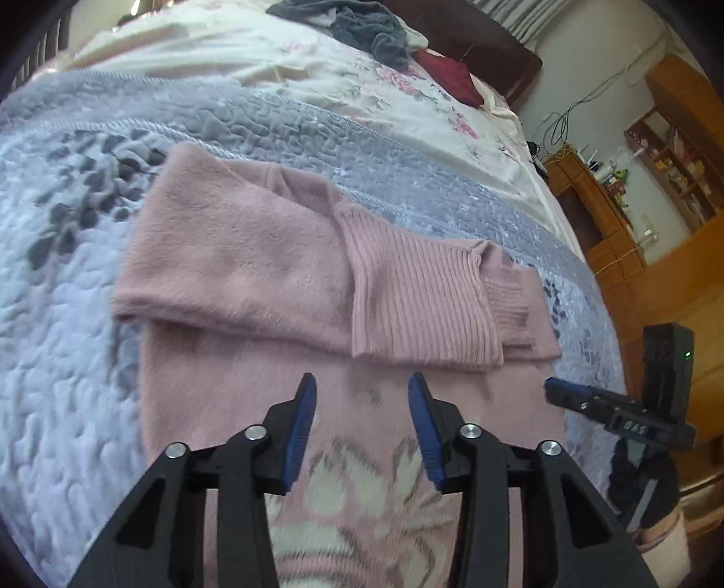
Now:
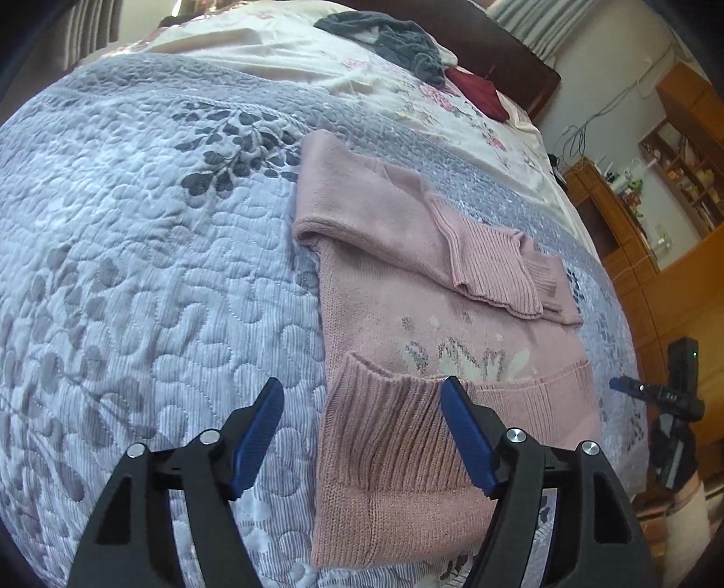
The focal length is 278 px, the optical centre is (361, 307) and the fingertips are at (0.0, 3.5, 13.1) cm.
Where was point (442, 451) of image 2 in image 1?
out of view
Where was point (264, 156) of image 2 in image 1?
[119, 191]
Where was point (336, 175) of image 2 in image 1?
[184, 209]
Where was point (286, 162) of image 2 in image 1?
[144, 194]
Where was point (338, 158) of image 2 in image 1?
[197, 179]
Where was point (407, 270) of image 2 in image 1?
[276, 341]
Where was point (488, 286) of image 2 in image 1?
[416, 341]
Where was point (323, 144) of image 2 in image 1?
[176, 164]
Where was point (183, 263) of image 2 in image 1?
[23, 363]
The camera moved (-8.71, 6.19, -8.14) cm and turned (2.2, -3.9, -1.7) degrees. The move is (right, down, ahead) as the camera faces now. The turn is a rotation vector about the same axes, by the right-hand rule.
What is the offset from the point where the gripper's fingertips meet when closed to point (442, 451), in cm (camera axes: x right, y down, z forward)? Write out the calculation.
Same point in image 1: out of view, so can't triangulate
Depth: about 16.0 cm
Right of the camera: about 5.3 cm
Down from the camera: about 9.5 cm
Offset = (right, down, depth) - fingertips = (5.3, 9.5, 16.0) - (0.0, 3.5, 13.1) = (5.3, 6.0, 2.9) cm
Would the fingertips close on that exact spot? no
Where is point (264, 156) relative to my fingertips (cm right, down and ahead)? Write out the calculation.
Same point in image 1: (119, 191)
Lens distortion: too large to triangulate
Depth: about 24.7 cm
Right of the camera: about -10.2 cm
Down from the camera: about -15.9 cm
Offset = (right, down, depth) - fingertips = (-10.2, -15.9, 24.7) - (0.0, 3.5, 13.1) = (-10.2, -19.4, 11.6) cm
Would the fingertips close on that exact spot? no
